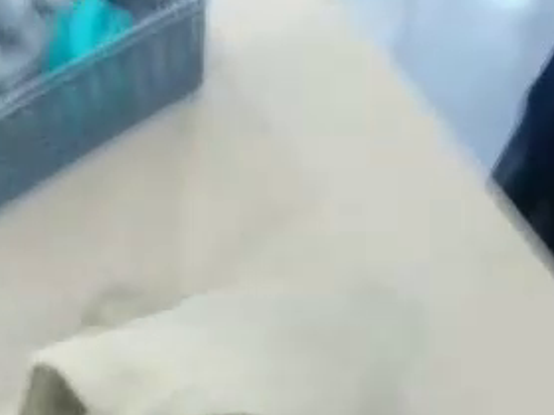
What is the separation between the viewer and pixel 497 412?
463mm

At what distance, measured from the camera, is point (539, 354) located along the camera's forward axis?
0.473m

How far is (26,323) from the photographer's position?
49.5cm

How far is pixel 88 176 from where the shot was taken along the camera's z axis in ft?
1.745
